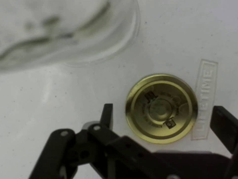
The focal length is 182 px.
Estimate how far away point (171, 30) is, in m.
0.16
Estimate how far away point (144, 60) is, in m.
0.17
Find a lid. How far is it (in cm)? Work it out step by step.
Location: (160, 129)
Edge pixels: (125, 109), (197, 109)
Span in the image = 197 - 125 = 72 px
Actual span ≈ 6.7 cm
Depth = focal length · actual span / span in the image = 182 · 6.7 / 72 = 16.9 cm
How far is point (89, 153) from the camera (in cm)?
11.3
